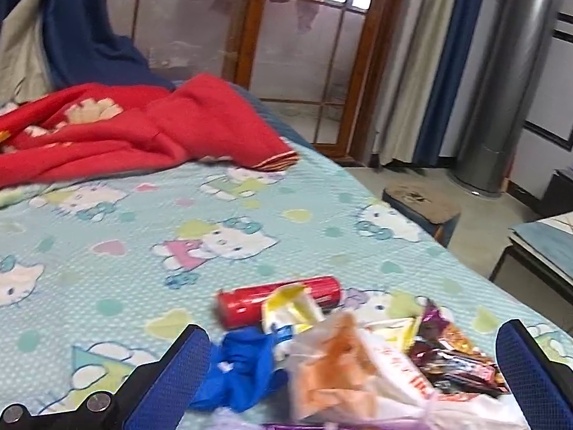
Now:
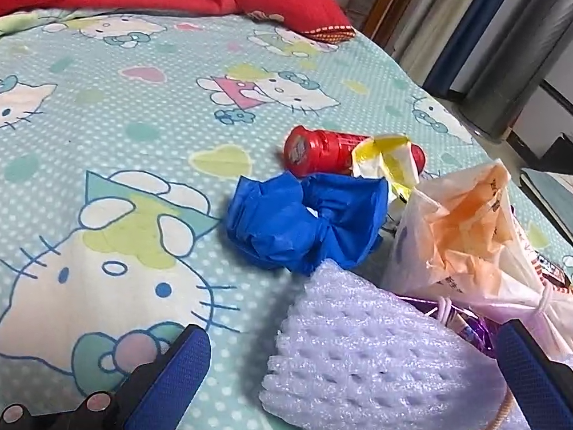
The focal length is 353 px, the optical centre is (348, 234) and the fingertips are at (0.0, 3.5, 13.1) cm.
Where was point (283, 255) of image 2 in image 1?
[201, 403]
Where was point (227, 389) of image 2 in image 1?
out of view
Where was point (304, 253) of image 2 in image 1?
[220, 398]
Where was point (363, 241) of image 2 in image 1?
[255, 387]
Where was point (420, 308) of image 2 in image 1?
out of view
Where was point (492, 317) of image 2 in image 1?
out of view
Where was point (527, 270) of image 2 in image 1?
[403, 390]
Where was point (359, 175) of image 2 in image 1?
[271, 324]
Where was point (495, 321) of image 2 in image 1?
out of view
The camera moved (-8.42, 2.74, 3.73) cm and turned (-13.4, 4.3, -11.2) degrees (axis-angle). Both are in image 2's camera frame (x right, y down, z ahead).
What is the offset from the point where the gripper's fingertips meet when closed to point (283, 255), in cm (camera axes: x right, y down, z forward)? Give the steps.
Match in image 1: (201, 403)
Lens distortion: too large to triangulate
Depth: about 14.6 cm
Right of the camera = (x - centre x) * depth / focal length = (283 - 348) * 14.6 / 353 = -2.7 cm
Down from the camera = (y - centre y) * depth / focal length = (255 - 234) * 14.6 / 353 = 0.9 cm
From the fingertips = (right, down, depth) - fingertips = (-2.7, 0.9, 14.6) - (0.0, 3.5, 13.1) = (-2.7, -2.6, 1.5) cm
Would closing now pinch that exact spot? no
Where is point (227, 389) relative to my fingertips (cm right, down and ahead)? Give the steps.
Match in image 1: out of view, so can't triangulate
Depth: about 11.5 cm
Right of the camera: about -4.4 cm
Down from the camera: about 5.7 cm
From the fingertips = (right, down, depth) - fingertips = (-4.4, 5.7, 11.5) - (0.0, 3.5, 13.1) = (-4.4, 2.2, -1.6) cm
Would closing now pinch that exact spot? maybe
